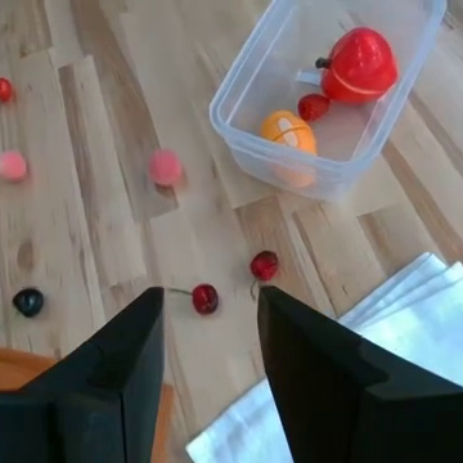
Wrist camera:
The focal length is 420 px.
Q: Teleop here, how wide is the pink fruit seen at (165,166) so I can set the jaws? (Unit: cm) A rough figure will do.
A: It measures about 3 centimetres.
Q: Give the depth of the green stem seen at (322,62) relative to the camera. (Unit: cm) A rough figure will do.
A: The green stem seen at (322,62) sits about 35 centimetres away.
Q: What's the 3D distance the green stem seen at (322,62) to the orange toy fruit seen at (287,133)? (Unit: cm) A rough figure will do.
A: About 7 centimetres, straight-line.
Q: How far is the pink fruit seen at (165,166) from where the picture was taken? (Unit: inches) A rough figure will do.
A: I'd estimate 15 inches.
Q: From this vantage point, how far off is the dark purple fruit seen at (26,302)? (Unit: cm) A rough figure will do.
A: That's 36 centimetres.
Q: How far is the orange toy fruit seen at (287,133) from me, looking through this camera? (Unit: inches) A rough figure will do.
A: Estimated at 13 inches.
